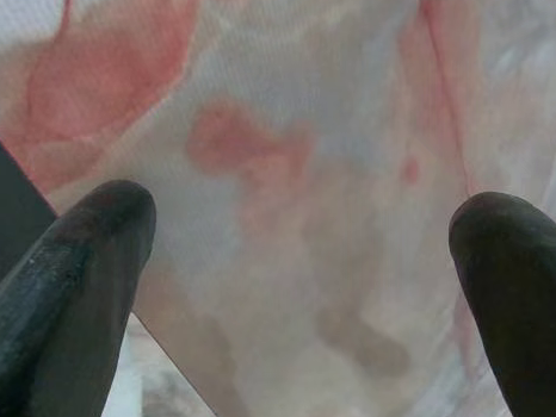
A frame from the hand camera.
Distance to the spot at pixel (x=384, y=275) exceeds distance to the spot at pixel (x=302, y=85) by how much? 2.9 inches
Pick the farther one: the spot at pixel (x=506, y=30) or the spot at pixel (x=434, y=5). the spot at pixel (x=506, y=30)
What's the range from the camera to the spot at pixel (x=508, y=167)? 9.1 inches
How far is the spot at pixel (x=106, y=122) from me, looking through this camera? 4.2 inches
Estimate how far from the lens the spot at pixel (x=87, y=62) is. 3.9 inches
